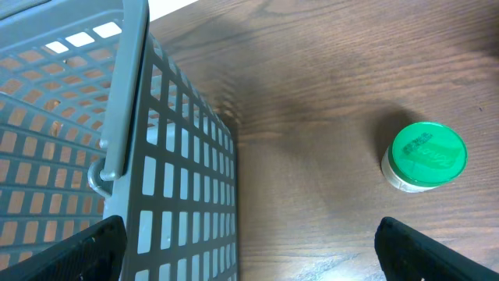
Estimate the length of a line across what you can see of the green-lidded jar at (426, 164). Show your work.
Actual span ≈ 6.6 cm
Opposite edges: (409, 125), (436, 186)
Apparent span = √((436 - 409)² + (186 - 125)²) = 67 px
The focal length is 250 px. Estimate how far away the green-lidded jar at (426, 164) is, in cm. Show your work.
Distance from the camera = focal length × actual span / apparent span = 250 × 6.6 / 67 = 24.6 cm
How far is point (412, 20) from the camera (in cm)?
38.1
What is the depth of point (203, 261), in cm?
23.1
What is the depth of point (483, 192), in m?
0.298
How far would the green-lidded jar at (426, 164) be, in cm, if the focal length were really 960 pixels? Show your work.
Distance from the camera = focal length × actual span / apparent span = 960 × 6.6 / 67 = 94.6 cm
